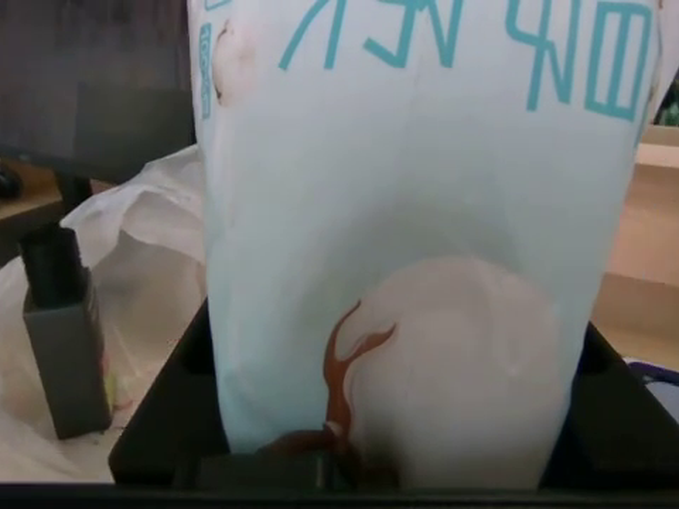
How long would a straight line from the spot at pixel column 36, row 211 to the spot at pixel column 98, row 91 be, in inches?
11.2 inches.
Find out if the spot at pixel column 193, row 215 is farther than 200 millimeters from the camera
Yes.
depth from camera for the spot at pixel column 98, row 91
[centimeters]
44.9 centimeters.
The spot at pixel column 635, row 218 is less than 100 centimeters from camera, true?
Yes.
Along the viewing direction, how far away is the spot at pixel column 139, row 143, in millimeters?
432 millimeters.
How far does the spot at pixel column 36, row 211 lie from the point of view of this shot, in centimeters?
64.0 centimeters.
